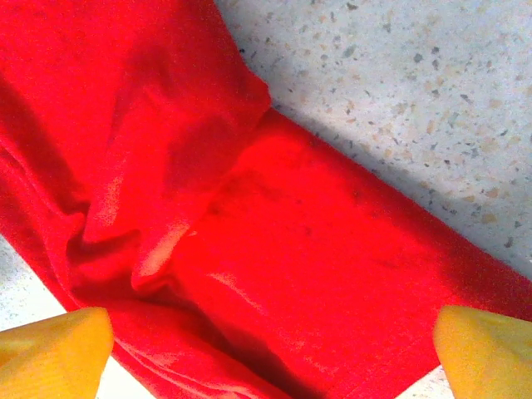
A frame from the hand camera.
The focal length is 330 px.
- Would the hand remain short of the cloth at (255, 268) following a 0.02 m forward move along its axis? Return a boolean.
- true
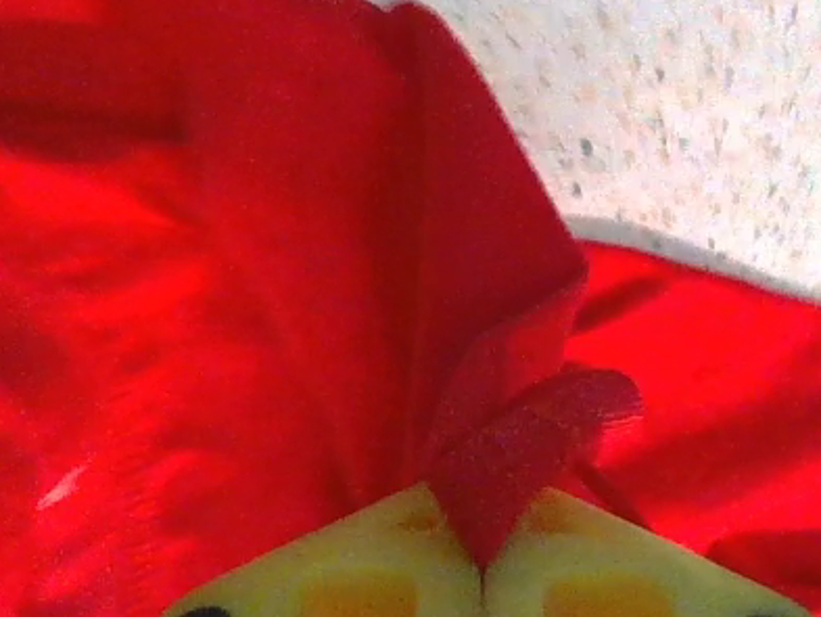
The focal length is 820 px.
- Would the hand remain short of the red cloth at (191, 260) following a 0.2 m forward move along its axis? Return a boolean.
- false
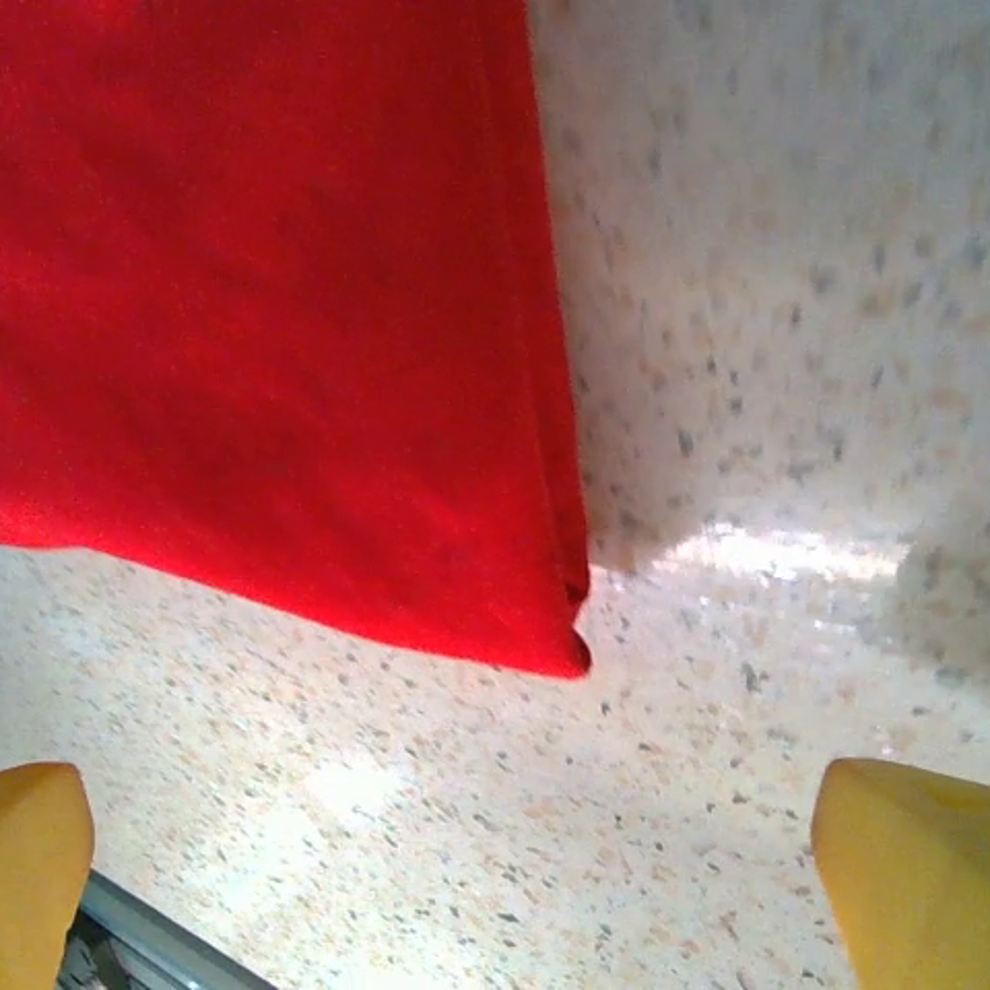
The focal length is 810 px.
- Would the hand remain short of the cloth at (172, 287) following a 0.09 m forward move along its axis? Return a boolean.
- false
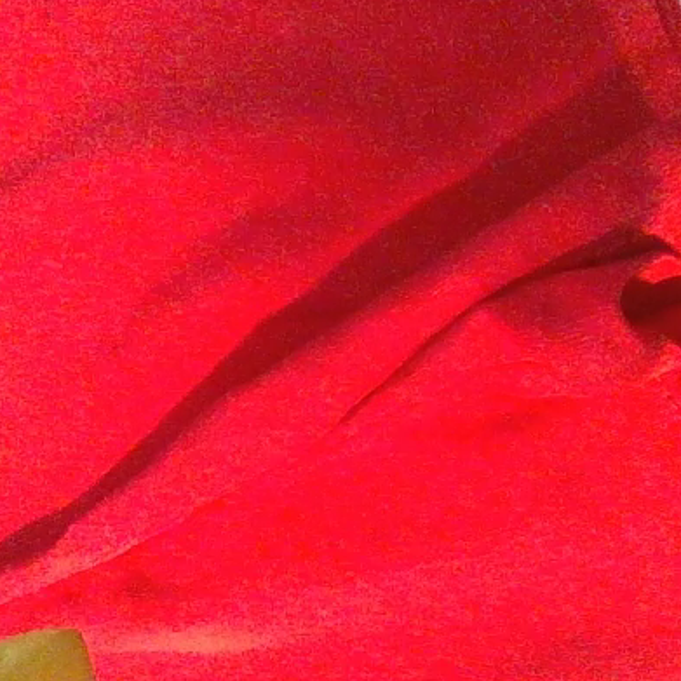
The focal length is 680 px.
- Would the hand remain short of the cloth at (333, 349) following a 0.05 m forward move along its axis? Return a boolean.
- true
